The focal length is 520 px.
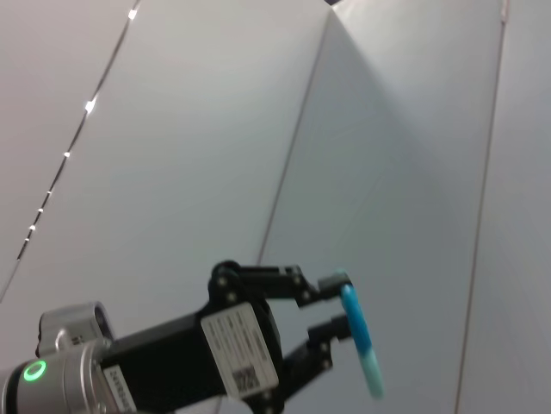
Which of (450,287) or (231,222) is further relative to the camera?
(231,222)

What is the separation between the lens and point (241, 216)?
90.0 cm

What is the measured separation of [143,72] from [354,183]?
1.248 feet

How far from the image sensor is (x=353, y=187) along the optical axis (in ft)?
2.65

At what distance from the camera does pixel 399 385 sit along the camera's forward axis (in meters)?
0.59

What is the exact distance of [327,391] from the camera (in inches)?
26.37

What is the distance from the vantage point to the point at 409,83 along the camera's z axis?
80.9 centimetres

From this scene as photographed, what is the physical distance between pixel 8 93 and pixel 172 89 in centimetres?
24.5

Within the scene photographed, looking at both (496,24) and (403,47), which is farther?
(403,47)

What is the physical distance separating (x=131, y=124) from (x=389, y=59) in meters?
0.43

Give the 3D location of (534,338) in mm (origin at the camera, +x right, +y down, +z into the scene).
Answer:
(244, 126, 509)

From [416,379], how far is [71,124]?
581 millimetres

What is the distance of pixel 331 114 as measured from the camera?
941 mm

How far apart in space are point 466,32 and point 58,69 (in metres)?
0.59

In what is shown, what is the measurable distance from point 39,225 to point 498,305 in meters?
0.59

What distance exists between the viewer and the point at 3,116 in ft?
2.35

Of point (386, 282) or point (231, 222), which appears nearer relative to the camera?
point (386, 282)

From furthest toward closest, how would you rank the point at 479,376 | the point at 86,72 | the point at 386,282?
the point at 86,72
the point at 386,282
the point at 479,376

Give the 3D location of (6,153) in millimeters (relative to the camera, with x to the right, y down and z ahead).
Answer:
(-371, -75, 710)

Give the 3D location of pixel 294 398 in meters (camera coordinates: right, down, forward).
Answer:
(0.017, 0.256, 0.706)

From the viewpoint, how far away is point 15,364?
0.68m

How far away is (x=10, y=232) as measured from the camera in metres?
0.70

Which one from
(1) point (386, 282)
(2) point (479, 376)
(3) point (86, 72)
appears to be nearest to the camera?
(2) point (479, 376)
